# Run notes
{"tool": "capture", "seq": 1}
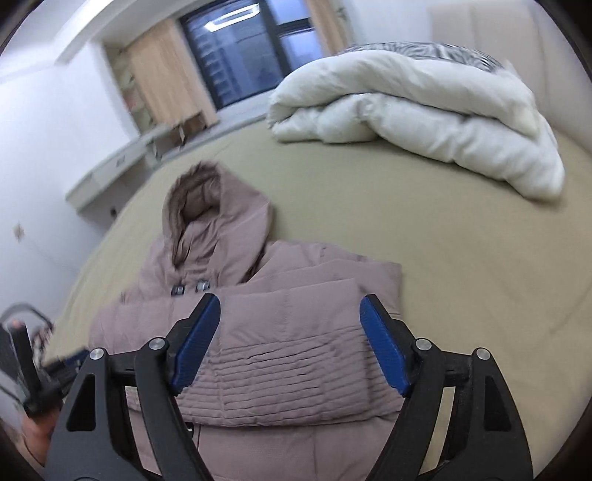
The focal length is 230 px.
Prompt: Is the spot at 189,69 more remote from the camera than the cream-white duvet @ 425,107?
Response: Yes

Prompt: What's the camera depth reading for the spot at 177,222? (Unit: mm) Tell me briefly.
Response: 481 millimetres or so.

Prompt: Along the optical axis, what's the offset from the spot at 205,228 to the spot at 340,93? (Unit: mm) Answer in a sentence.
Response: The spot at 340,93 is 130 millimetres farther back.

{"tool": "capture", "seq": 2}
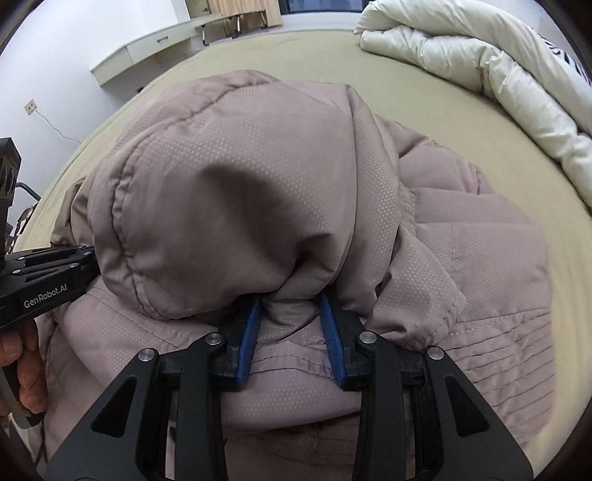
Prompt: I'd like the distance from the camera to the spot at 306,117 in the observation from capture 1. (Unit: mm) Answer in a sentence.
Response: The spot at 306,117 in the observation from capture 1 sits about 717 millimetres away.

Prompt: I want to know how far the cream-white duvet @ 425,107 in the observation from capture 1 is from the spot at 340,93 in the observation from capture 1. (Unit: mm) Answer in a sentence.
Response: I'd say 268 millimetres.

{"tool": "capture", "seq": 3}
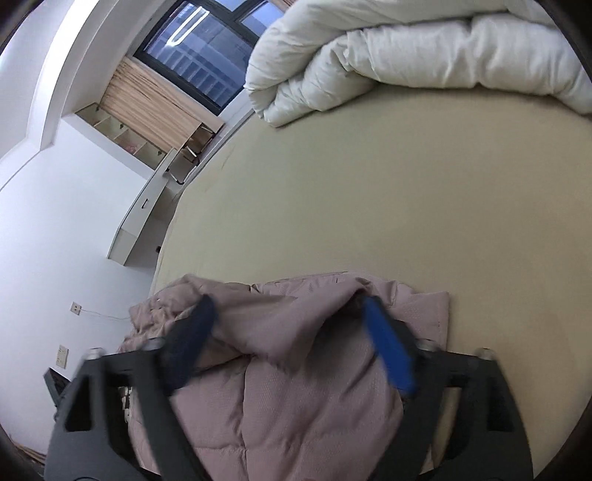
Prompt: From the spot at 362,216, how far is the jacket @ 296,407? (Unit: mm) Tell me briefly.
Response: Around 253 millimetres, point to point.

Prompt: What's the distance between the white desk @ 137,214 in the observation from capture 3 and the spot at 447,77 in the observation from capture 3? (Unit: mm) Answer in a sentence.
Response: My estimate is 2257 millimetres.

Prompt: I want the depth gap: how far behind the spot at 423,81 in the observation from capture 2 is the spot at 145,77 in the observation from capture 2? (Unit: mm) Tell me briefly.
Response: Looks like 1160 millimetres.

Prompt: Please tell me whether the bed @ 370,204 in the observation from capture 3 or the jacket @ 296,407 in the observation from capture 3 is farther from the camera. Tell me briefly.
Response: The bed, I'd say.

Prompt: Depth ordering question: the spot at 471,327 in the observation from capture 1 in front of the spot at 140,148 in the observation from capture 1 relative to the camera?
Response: Yes

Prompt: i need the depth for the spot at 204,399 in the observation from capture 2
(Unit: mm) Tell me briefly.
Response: Around 48 millimetres.

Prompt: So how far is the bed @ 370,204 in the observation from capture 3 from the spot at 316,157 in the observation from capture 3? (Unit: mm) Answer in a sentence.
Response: My estimate is 221 millimetres.

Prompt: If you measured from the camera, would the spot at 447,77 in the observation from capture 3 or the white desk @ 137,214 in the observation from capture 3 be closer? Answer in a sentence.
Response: The spot at 447,77 in the observation from capture 3 is closer to the camera.

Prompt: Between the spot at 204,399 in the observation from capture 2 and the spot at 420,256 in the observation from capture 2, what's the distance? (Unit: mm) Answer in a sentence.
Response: They're about 96 millimetres apart.

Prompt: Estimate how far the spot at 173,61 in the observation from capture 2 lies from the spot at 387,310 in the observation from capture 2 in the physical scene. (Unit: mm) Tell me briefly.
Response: ~2737 millimetres

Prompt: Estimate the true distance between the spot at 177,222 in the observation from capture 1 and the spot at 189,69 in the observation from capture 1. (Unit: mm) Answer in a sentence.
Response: It comes to 2759 millimetres.

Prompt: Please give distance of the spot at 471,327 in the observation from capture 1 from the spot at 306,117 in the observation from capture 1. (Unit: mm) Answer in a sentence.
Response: That's roughly 760 millimetres.

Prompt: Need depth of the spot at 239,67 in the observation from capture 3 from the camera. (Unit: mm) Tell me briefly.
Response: 2111 millimetres or so.

